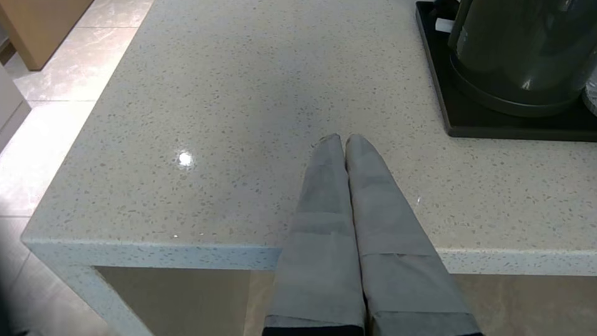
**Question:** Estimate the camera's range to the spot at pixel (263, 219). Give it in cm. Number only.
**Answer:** 33.1

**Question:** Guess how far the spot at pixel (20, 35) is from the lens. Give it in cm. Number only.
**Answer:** 170.1

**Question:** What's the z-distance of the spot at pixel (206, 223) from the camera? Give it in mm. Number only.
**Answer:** 331

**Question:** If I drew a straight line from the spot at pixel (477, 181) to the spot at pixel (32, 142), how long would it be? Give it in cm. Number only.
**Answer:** 179.4

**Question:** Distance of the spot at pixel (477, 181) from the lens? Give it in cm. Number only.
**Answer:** 35.4

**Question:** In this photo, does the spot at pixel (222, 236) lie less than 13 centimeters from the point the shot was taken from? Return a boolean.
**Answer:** False

